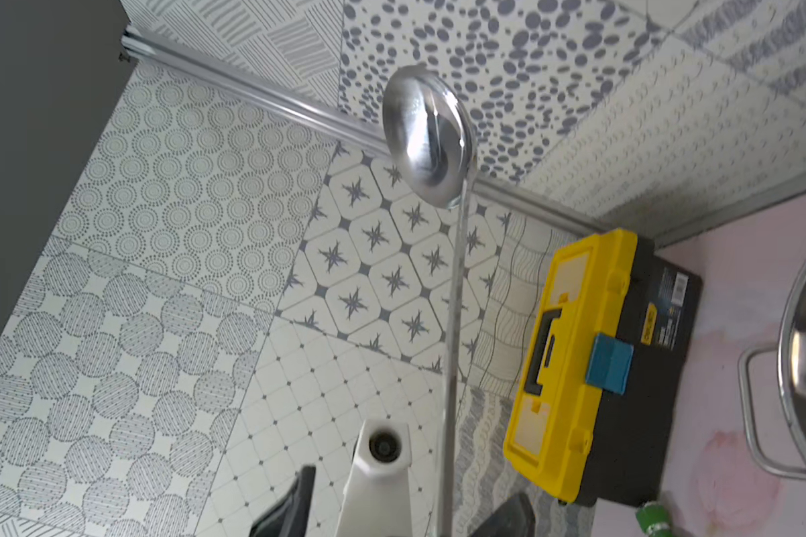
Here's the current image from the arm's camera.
If you measured the toolbox with a tape, what would you get along its longest side? Tell me briefly.
Answer:
I'd guess 35 centimeters.
Checking: how far is the toolbox from my camera right now? Tell me briefly.
Answer:
60 centimeters.
